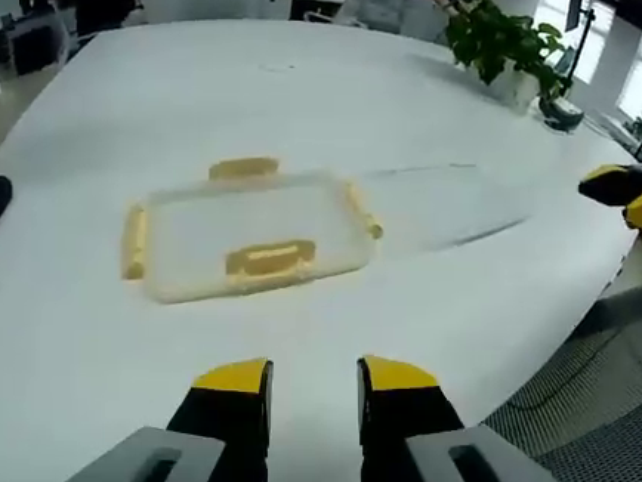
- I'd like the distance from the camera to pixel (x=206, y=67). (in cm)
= 47.2
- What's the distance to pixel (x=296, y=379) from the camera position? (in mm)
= 169
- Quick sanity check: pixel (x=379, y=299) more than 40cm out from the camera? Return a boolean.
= False
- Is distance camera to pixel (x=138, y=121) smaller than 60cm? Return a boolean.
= True
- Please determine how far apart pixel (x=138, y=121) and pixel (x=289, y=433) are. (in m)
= 0.369
